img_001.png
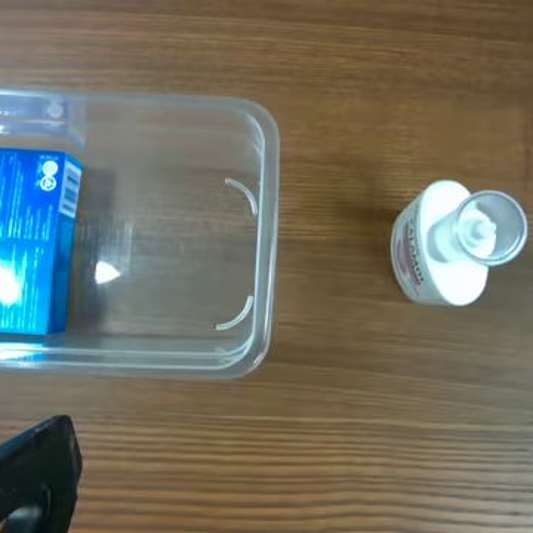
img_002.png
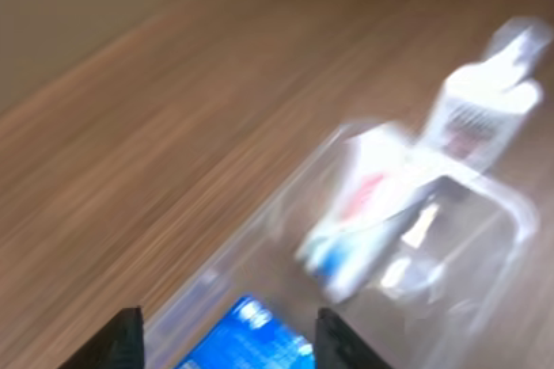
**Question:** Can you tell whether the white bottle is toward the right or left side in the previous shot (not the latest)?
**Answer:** right

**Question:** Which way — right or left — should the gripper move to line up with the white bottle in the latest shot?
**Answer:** right

